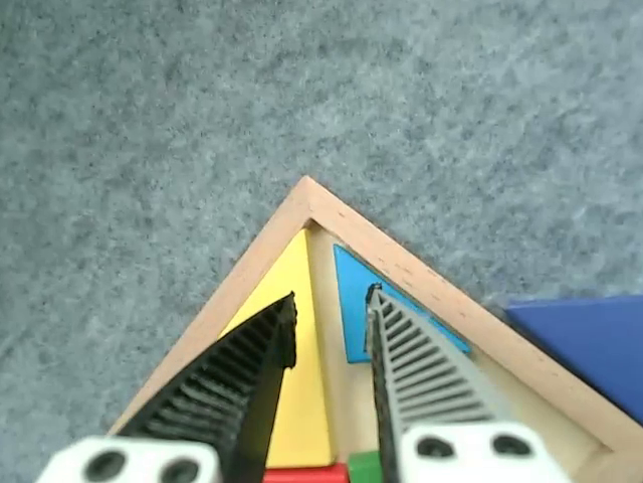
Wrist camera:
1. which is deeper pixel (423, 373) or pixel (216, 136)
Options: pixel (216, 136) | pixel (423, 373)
pixel (216, 136)
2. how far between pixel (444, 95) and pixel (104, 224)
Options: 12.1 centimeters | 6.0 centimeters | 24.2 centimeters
12.1 centimeters
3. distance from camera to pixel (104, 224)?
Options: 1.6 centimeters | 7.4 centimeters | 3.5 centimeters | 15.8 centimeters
15.8 centimeters
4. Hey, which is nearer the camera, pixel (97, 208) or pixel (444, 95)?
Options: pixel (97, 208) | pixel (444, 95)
pixel (444, 95)
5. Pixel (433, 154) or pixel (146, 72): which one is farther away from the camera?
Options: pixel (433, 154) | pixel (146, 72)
pixel (146, 72)
